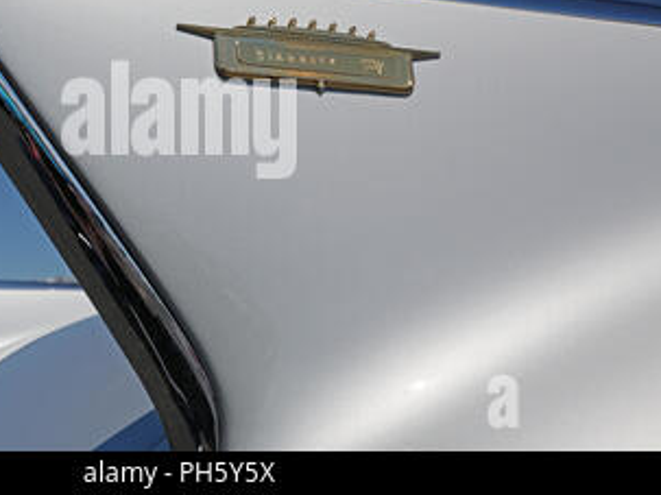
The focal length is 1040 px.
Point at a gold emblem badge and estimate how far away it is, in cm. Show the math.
Pixel: (313, 55)
Opposite edges: (179, 29), (437, 57)
Apparent span = sqrt((437 - 179)^2 + (57 - 29)^2) = 260 px
Actual span ≈ 13.8 cm
Distance = focal length * actual span / apparent span = 1040 * 13.8 / 260 = 55.2 cm
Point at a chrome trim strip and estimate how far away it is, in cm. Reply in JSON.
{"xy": [40, 168], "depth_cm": 52.5}
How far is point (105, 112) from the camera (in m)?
0.521
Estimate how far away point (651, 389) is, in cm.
56.2
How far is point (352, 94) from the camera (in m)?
0.560
